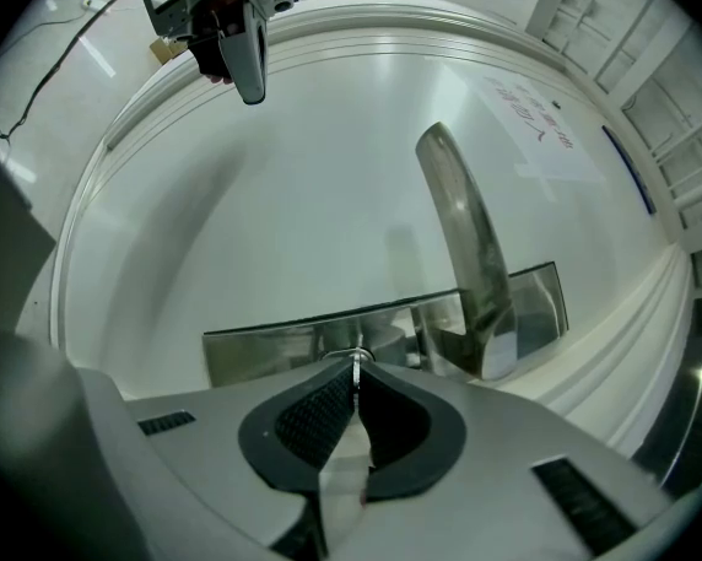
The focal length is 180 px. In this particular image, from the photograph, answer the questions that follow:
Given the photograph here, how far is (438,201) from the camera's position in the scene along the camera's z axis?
0.09 metres

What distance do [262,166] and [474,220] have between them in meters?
0.21

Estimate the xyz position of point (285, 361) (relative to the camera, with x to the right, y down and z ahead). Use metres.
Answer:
(-0.050, 0.062, 0.133)

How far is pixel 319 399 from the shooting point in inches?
2.76

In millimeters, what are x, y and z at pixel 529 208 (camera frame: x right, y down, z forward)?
(186, -74, 136)

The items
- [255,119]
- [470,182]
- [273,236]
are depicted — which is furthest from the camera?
[255,119]

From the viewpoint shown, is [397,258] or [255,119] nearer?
[397,258]

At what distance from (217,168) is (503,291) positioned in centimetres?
29.3

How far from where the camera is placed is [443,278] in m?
0.14

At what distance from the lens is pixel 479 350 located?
0.07 meters

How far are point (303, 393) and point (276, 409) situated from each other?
0.043 feet

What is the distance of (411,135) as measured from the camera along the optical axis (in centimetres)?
16.0

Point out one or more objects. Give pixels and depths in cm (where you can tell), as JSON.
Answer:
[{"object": "lever handle", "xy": [464, 241], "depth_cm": 7.5}, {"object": "lock plate", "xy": [281, 340], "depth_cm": 13.7}, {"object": "thin metal key", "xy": [357, 356]}]

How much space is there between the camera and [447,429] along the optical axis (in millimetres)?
43

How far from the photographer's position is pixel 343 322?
13.5 cm

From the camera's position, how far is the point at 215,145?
0.19 meters

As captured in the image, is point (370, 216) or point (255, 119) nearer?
point (370, 216)

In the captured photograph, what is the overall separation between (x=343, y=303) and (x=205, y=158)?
26.7 centimetres
